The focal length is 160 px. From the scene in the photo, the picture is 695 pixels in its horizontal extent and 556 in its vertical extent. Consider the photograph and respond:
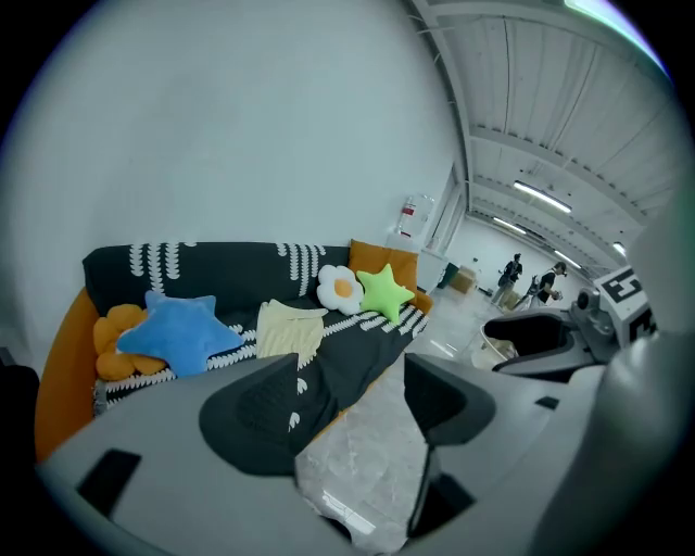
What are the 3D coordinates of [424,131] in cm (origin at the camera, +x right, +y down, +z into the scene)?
(70.1, -135.9, 115.5)

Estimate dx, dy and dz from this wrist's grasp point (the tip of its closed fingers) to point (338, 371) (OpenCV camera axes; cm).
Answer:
(-4.5, 27.9, 41.5)

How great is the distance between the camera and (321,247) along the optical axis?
37.22 inches

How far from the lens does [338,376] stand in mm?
507

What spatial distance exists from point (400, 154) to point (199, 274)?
1.492 metres

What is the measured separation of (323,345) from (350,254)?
2.200 feet

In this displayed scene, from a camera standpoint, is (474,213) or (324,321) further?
(474,213)

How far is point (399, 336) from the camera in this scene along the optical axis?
83.4cm

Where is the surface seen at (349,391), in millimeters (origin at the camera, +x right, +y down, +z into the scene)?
(0, 376, 473)

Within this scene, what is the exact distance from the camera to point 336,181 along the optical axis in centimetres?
83.6

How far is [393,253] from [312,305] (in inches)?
25.01

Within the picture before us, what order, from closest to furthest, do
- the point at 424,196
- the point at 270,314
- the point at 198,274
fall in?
the point at 198,274
the point at 270,314
the point at 424,196

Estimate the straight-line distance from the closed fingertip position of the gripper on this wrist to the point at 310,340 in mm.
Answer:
555

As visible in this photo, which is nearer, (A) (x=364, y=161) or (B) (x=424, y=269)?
(A) (x=364, y=161)

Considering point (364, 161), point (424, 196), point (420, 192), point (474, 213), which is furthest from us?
point (474, 213)

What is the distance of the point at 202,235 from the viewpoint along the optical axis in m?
0.495

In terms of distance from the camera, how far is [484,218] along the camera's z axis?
427.0 centimetres

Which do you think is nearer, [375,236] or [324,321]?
[324,321]

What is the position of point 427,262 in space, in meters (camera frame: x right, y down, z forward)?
(1.183, -0.222, 2.335)

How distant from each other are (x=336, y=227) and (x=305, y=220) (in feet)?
0.763

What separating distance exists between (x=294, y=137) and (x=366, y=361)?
0.994 m

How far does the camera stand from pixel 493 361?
1.043 m

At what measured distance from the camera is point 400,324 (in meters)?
0.925

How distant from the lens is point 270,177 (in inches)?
23.31

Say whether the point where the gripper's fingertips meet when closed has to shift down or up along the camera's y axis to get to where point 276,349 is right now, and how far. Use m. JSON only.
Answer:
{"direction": "down", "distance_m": 0.193}

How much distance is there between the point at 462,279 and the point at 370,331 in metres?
4.308

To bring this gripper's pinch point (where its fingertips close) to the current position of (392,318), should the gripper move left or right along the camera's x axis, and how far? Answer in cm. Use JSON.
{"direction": "right", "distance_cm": 24.4}
